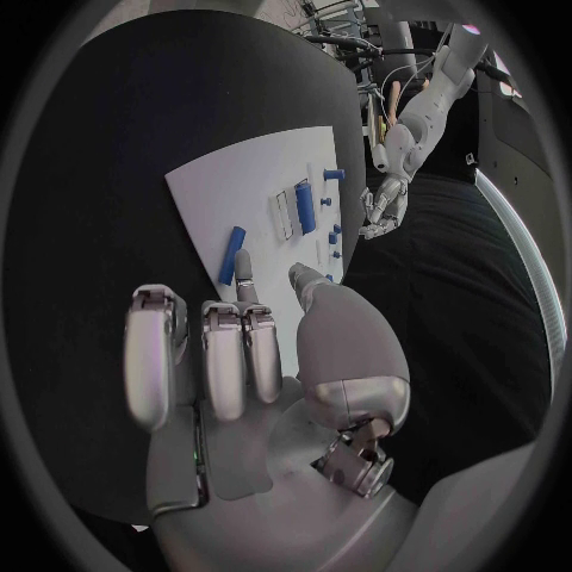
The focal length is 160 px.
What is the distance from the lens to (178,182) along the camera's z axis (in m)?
0.112

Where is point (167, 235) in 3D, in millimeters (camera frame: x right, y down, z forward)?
(-102, -36, 119)

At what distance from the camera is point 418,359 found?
0.541m

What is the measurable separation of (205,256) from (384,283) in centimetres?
99.1

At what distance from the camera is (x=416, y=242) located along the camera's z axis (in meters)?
0.938

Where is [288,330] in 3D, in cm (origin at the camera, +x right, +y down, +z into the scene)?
(1.2, 6.8, 29.7)

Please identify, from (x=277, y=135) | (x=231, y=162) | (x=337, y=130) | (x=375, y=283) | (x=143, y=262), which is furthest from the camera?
(x=375, y=283)

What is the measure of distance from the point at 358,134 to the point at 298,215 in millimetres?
574

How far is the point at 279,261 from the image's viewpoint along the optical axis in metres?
0.242

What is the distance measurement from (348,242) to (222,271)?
50.8 cm

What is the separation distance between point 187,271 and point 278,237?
0.132m

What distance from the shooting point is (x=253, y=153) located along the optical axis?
0.549 feet

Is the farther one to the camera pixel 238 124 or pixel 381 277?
pixel 381 277

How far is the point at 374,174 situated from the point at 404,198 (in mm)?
1748

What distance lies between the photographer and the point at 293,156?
224 mm

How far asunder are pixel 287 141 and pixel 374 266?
38.04 inches

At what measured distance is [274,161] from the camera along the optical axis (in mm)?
196

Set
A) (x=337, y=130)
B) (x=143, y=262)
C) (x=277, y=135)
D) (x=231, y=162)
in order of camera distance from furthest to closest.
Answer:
(x=337, y=130), (x=277, y=135), (x=231, y=162), (x=143, y=262)

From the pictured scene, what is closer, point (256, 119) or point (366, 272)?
point (256, 119)

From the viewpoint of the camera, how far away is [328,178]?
29.5 cm

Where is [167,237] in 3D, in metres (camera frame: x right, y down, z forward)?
(-0.102, -0.034, 0.119)

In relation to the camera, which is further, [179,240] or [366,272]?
[366,272]

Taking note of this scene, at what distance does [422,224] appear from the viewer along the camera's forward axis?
1018 millimetres
